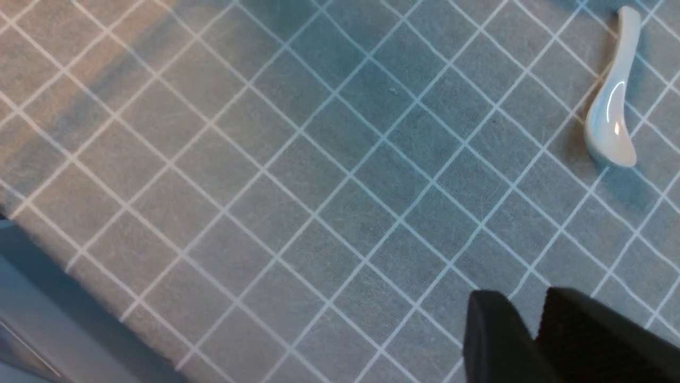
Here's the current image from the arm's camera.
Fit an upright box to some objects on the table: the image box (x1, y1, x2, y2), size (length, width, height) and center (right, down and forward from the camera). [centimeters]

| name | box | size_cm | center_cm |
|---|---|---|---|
| white spoon | [584, 6, 641, 167] | [13.8, 3.5, 2.6] | [21.1, -8.4, 36.6] |

